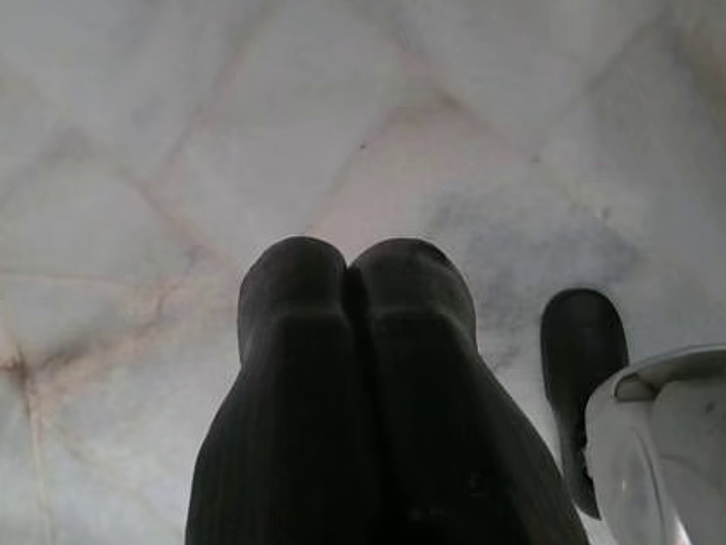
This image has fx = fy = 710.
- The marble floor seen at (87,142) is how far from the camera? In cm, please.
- Somewhere near 63.9cm.
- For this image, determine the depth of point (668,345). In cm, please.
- I'd estimate 62.5cm.
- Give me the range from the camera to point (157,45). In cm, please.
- That's 63.5cm.
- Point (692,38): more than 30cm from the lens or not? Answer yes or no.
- Yes.
